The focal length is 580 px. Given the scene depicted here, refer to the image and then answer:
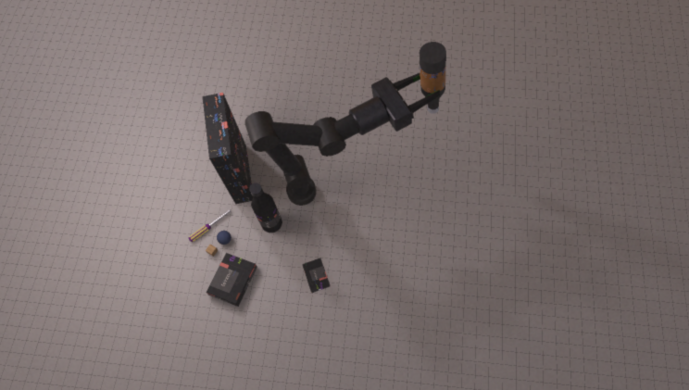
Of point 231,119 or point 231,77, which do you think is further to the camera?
point 231,77

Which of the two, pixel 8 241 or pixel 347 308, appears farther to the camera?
pixel 8 241

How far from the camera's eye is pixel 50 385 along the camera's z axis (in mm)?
1494

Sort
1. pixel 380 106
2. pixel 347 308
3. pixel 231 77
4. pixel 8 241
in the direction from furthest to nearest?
pixel 231 77
pixel 8 241
pixel 347 308
pixel 380 106

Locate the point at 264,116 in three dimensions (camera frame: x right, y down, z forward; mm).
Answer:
(-182, -179, 1320)

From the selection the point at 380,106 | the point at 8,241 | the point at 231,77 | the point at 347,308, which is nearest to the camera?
the point at 380,106

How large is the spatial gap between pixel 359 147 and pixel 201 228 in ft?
1.680

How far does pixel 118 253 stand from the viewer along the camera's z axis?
163.3 cm

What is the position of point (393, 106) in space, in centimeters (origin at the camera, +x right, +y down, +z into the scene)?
(11.3, -20.7, 134.7)

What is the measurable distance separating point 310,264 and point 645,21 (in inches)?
52.61

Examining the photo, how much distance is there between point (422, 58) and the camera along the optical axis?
1.283 metres

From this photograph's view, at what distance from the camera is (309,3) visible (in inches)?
77.59

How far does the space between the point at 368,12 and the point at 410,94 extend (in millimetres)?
358

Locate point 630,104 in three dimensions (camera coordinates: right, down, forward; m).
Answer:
(0.865, -0.275, 1.733)

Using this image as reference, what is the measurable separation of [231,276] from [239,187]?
9.45 inches

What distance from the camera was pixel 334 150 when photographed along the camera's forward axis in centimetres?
136.5

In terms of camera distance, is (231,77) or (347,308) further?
(231,77)

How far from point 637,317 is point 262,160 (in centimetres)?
110.9

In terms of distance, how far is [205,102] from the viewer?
58.65 inches

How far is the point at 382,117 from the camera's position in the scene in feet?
4.436

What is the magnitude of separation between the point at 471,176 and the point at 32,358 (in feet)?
4.187

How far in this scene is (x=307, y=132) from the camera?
1.334 metres

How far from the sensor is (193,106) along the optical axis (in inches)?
71.76
